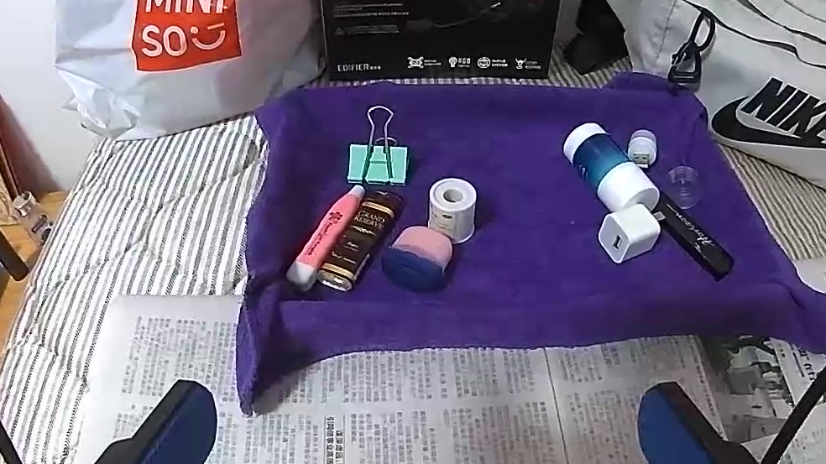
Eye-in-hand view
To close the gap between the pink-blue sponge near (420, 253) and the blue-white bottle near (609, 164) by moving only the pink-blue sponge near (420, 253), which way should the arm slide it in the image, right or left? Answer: right
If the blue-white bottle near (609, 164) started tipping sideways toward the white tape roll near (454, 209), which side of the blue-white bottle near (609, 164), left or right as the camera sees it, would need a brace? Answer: left
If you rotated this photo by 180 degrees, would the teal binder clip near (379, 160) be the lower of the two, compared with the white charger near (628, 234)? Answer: yes
